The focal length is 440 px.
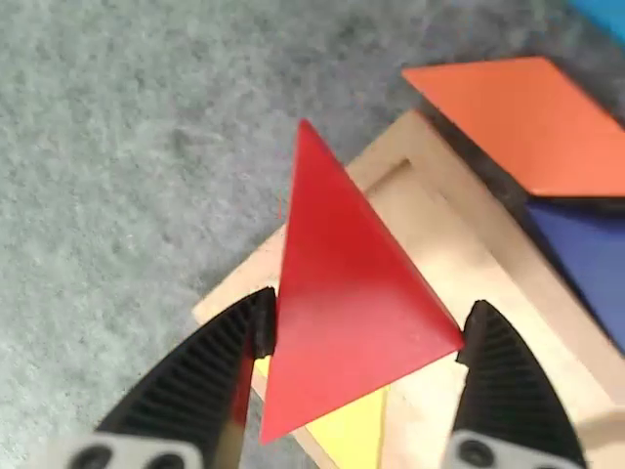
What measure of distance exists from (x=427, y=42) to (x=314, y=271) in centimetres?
7.1

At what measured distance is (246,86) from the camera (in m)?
0.149

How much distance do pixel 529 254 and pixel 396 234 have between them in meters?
0.038

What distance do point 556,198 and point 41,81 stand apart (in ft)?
0.664

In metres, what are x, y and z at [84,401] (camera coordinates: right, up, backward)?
(-0.136, -0.095, -0.252)

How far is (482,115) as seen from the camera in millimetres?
114

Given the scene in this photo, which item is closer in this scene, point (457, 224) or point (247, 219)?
point (457, 224)

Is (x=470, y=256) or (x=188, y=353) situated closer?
(x=188, y=353)

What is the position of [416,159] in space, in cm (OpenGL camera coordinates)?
(2.7, 2.1, -12.5)

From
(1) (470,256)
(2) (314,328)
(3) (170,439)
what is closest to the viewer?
(3) (170,439)

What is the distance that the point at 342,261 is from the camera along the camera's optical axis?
0.346 ft

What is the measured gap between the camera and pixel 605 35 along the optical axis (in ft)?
0.345

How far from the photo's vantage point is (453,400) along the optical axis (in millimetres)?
151

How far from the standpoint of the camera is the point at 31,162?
0.206 metres

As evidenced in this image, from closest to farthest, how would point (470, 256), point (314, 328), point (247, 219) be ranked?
point (314, 328)
point (470, 256)
point (247, 219)

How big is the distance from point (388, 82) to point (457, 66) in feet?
0.075

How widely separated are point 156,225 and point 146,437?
123mm

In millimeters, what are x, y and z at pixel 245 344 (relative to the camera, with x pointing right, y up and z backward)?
(-18, -25, -101)

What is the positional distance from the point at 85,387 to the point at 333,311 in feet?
0.670

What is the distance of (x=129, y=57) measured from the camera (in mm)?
165

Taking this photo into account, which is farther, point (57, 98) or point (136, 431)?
point (57, 98)

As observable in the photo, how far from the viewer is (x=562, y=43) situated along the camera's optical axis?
0.109 meters

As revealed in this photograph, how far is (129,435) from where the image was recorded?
0.247 feet
